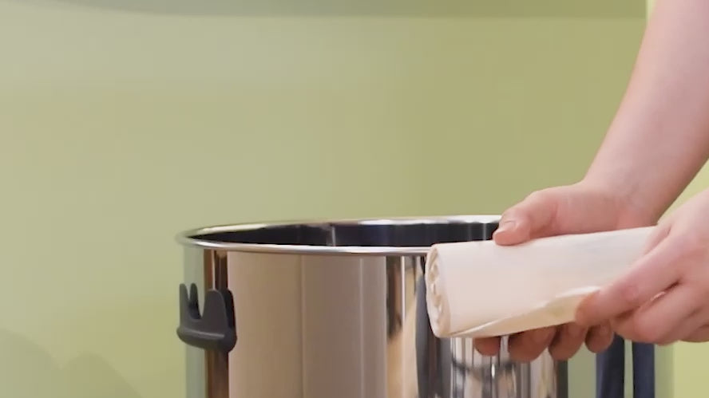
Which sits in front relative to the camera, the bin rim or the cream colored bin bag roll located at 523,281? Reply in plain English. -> When the bin rim and the cream colored bin bag roll located at 523,281 are compared by distance to the camera, the closer is the cream colored bin bag roll.
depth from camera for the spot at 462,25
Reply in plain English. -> The spot at 462,25 appears at a camera distance of 4.9 ft.
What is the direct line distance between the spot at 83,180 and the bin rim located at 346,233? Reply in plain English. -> A string stretched from the spot at 83,180 to the bin rim located at 346,233 would measure 0.7 ft.
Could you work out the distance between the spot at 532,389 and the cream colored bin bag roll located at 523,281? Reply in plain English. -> The distance from the spot at 532,389 to the cream colored bin bag roll located at 523,281 is 0.4 ft.
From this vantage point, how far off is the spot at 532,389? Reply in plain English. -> As far as I can tell, the spot at 532,389 is 3.6 ft from the camera.
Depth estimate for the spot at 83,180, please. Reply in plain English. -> The z-distance from the camera to the spot at 83,180 is 4.5 ft.
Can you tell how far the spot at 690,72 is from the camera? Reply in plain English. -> Looking through the camera, the spot at 690,72 is about 3.9 ft away.
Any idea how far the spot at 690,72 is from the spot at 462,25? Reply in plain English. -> Measured in 3D, the distance from the spot at 690,72 to the spot at 462,25 is 1.0 ft.
